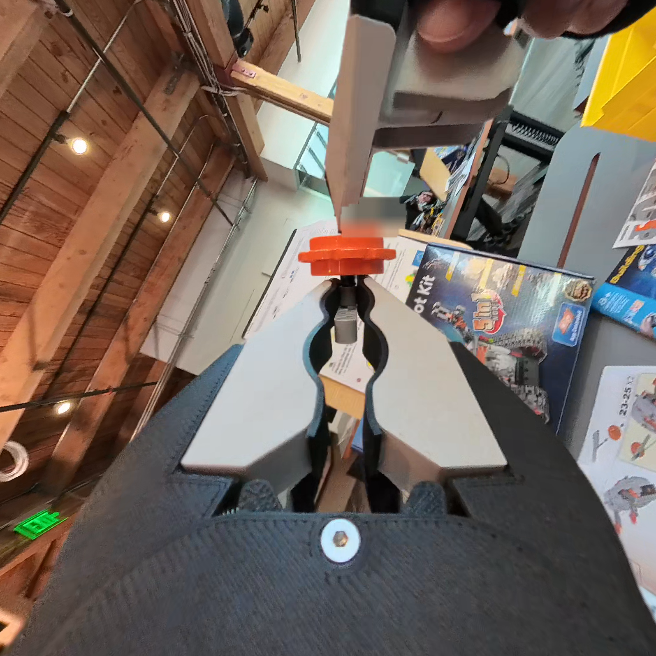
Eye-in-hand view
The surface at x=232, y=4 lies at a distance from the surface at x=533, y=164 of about 2.90 meters.
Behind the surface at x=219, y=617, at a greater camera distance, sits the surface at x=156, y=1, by 2.50 meters.
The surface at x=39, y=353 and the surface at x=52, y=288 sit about 0.54 meters from each other.
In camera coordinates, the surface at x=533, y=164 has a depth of 2.67 meters.
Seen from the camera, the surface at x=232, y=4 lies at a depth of 2.71 meters.
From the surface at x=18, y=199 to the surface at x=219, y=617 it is 3.37 meters.
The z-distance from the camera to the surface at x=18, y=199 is 2.46 meters.
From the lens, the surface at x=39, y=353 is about 2.90 meters away.
